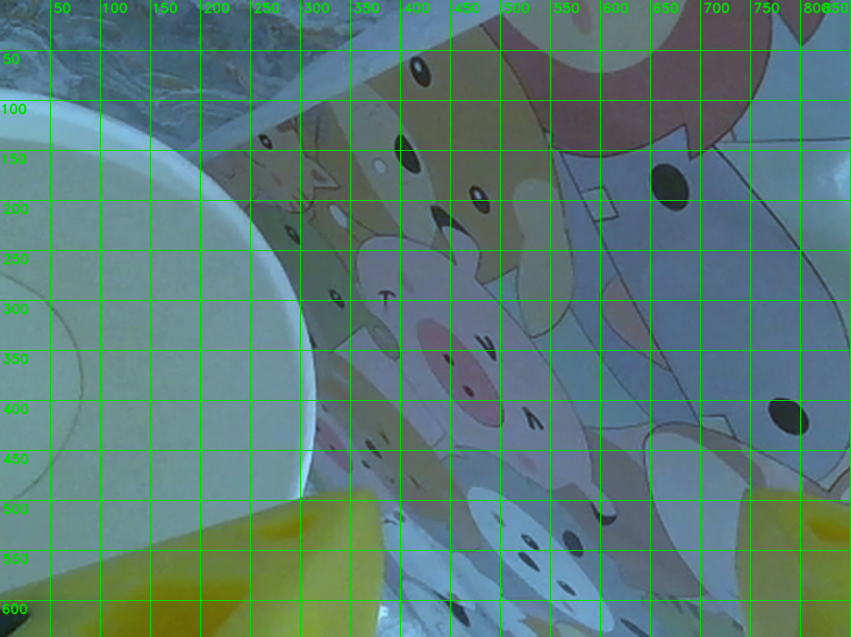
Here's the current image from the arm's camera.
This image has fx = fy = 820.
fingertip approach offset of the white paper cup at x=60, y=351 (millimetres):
95
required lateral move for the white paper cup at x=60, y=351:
left
